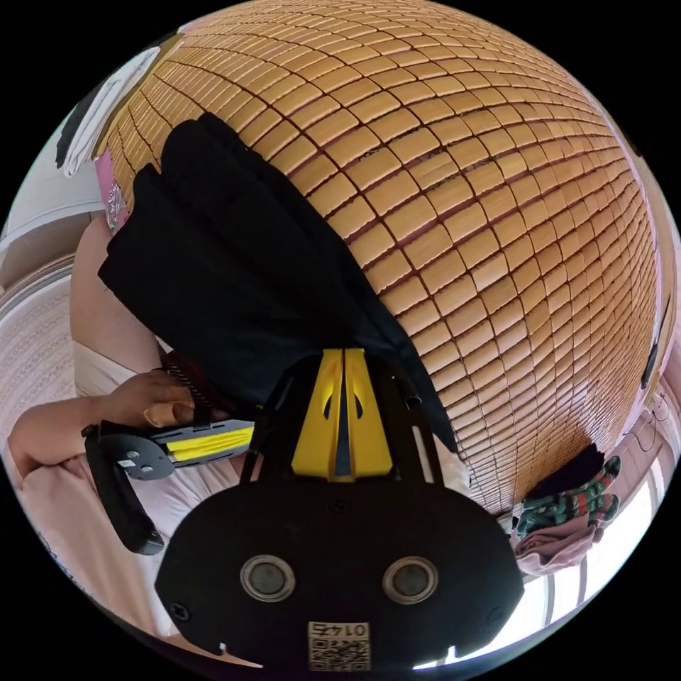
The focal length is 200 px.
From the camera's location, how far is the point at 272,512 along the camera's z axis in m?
0.04

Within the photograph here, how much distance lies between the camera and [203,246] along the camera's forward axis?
115mm

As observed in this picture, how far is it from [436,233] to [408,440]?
130 mm

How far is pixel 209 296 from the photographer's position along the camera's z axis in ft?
0.44

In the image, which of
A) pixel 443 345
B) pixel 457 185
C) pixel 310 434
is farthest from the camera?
pixel 443 345

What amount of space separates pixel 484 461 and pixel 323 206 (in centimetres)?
35.0

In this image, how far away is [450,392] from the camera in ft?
0.56

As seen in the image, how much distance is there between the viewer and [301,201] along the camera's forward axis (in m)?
0.11

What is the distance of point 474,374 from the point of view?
15.9cm

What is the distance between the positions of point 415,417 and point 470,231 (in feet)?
0.44

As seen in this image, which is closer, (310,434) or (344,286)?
(310,434)

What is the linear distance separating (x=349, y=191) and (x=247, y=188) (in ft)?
0.23

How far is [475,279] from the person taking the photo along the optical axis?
124 millimetres

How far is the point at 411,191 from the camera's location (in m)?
0.10

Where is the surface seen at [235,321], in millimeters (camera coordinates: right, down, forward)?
(-83, -21, 144)

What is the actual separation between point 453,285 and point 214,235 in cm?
18.1

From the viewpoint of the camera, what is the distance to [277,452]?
0.201 feet

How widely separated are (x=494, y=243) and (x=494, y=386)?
0.437ft

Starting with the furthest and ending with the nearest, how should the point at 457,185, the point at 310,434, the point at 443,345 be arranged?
1. the point at 443,345
2. the point at 457,185
3. the point at 310,434

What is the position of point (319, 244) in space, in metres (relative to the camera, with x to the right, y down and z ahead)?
(-0.014, -0.069, 0.122)

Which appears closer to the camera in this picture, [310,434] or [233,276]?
[310,434]

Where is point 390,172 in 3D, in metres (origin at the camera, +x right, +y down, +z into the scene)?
(0.033, -0.116, 0.097)

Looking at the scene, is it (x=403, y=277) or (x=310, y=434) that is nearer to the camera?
(x=310, y=434)
